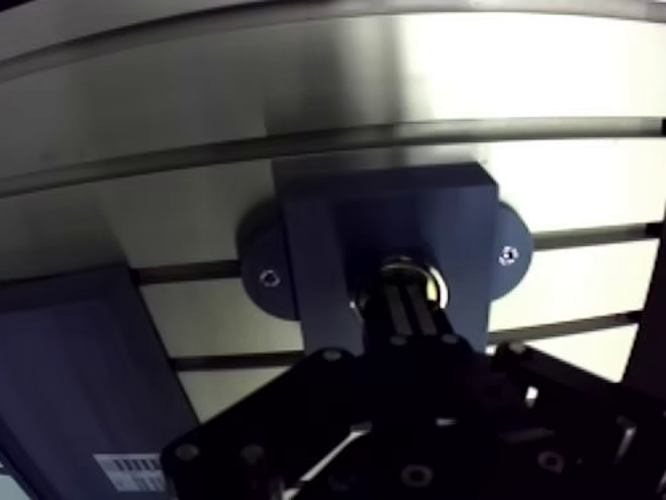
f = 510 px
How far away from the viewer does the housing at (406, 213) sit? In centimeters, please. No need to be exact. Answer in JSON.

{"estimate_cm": 17}

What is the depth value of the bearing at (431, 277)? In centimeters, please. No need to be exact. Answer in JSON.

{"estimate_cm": 18}

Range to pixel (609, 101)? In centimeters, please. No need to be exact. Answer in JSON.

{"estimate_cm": 18}

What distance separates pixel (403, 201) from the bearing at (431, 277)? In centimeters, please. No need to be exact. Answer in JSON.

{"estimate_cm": 3}

